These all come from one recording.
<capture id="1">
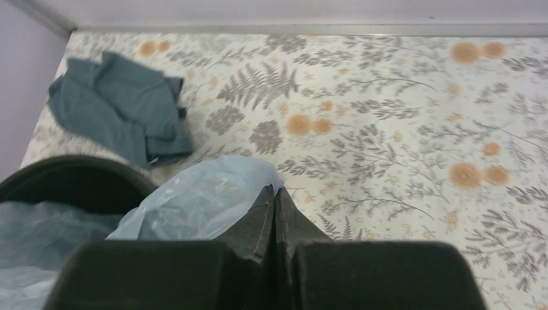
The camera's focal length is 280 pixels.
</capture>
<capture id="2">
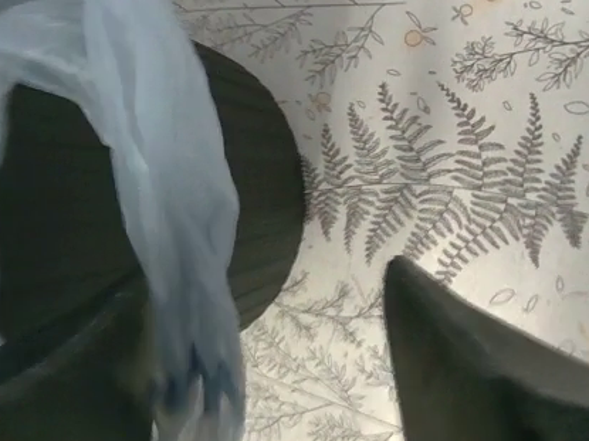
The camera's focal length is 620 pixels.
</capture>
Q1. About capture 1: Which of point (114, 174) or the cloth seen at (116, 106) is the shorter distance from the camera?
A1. Point (114, 174).

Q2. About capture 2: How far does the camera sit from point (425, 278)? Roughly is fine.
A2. Roughly 13 cm.

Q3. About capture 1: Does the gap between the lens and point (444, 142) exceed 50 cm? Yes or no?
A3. No.

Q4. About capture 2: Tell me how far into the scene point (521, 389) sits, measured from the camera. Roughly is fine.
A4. Roughly 7 cm.

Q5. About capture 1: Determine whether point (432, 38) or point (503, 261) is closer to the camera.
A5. Point (503, 261).

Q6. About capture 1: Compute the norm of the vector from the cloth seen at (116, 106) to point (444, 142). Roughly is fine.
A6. Roughly 58 cm.

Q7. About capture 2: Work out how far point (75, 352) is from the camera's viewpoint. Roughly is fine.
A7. Roughly 9 cm.

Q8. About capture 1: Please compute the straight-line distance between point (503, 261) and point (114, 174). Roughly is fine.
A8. Roughly 47 cm.

